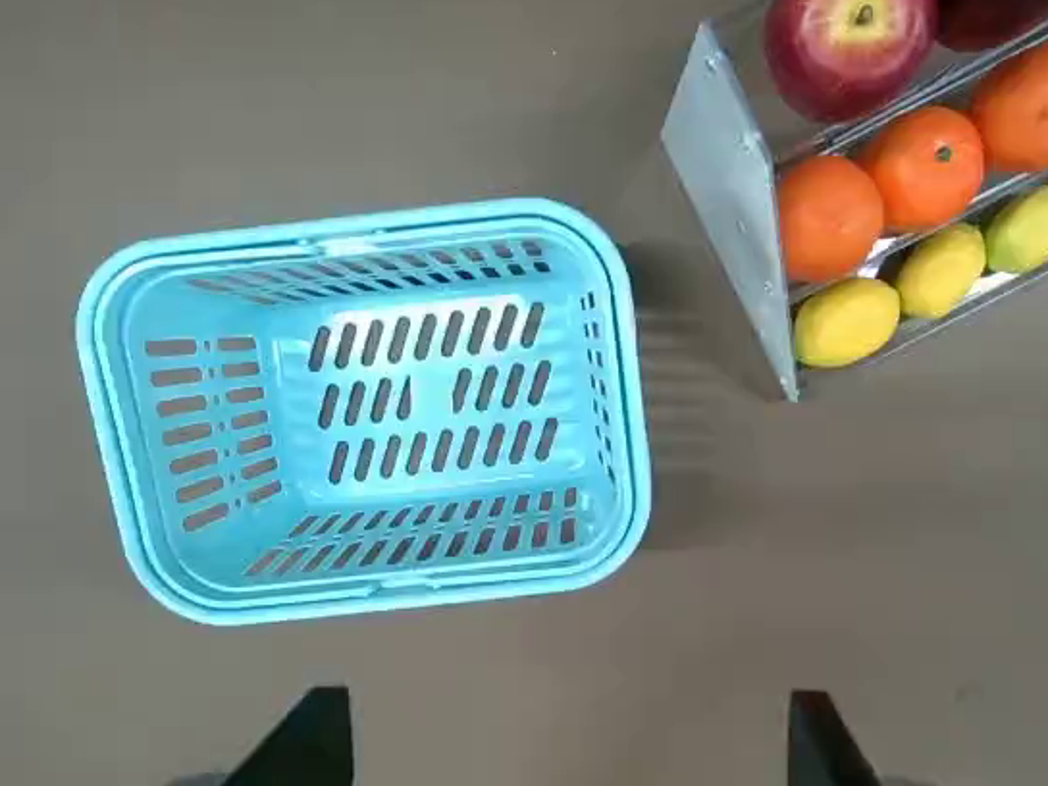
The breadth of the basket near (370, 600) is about 32.0 cm.
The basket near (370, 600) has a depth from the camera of 45.6 cm.
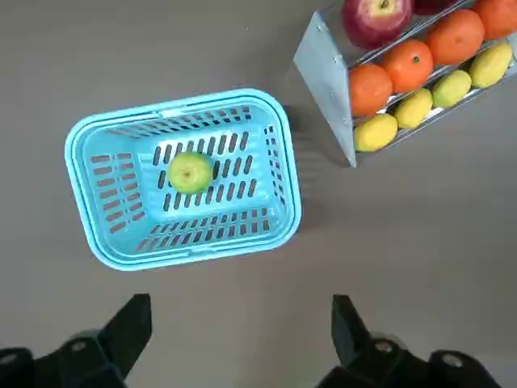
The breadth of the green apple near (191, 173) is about 8.2 cm.
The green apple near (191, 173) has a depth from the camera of 56.1 cm.
